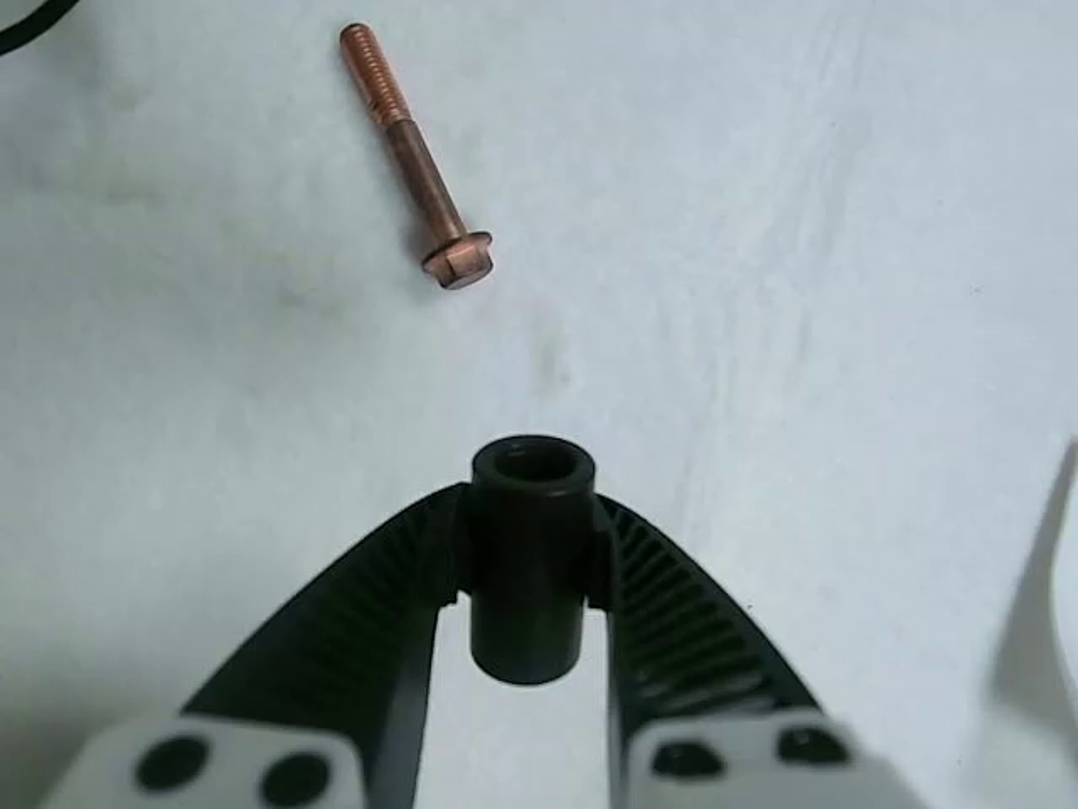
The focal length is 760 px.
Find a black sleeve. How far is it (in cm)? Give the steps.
Position in the image: (531, 582)
Edges: (534, 435), (534, 685)
Size in pixels = 685 - 435 = 250 px
Physical size ~ 4.3 cm
Distance from the camera = focal length * physical size / size in pixels = 760 * 4.3 / 250 = 13.1 cm
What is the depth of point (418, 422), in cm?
20.8
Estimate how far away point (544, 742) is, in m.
0.21
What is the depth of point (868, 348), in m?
0.23
